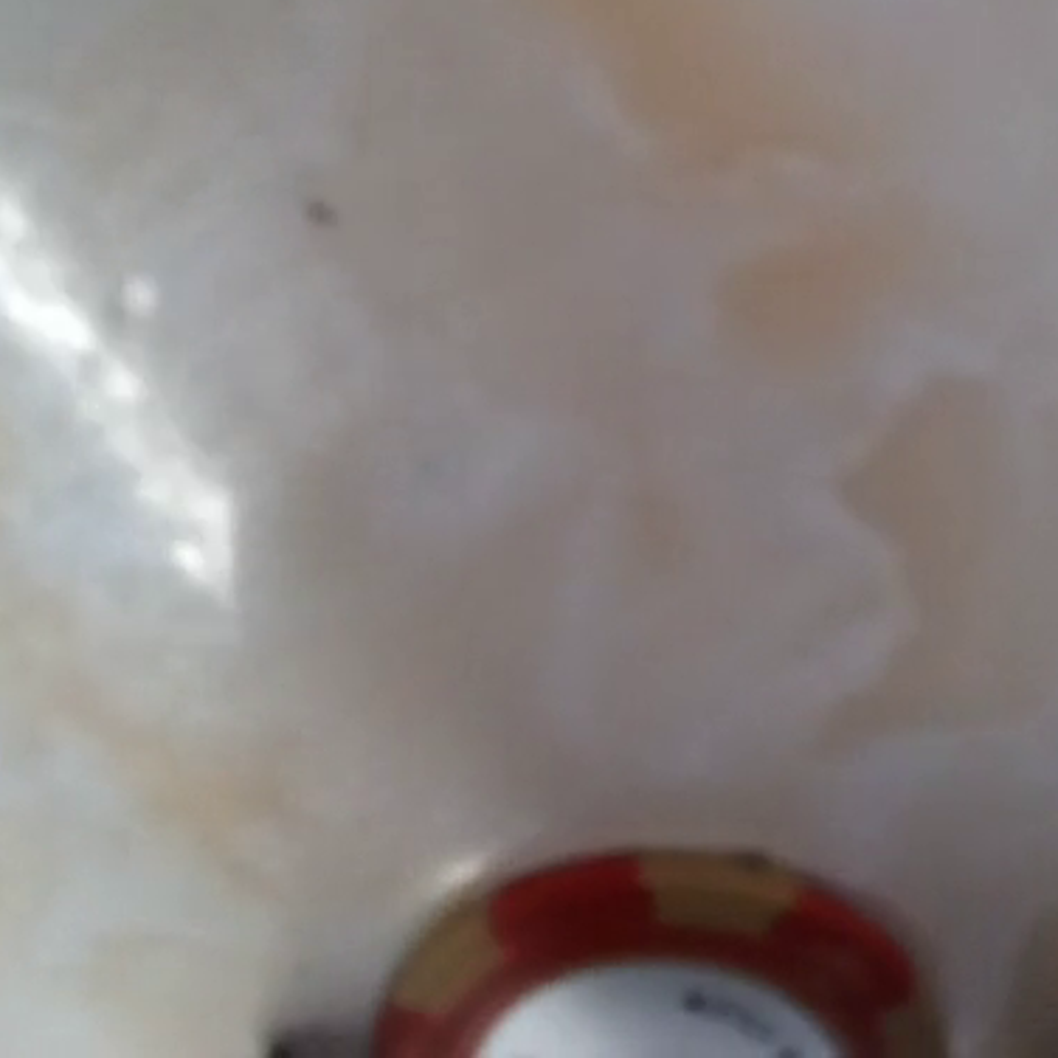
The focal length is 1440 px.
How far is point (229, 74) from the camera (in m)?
0.074
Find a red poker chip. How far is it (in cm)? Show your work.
Pixel: (631, 952)
Edges: (409, 955), (907, 955)
Size in the image = 907 - 409 = 498 px
Actual size: about 3.3 cm
Distance from the camera = focal length * actual size / size in the image = 1440 * 3.3 / 498 = 9.5 cm
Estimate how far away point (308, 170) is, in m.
0.076
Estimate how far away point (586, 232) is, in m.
0.077
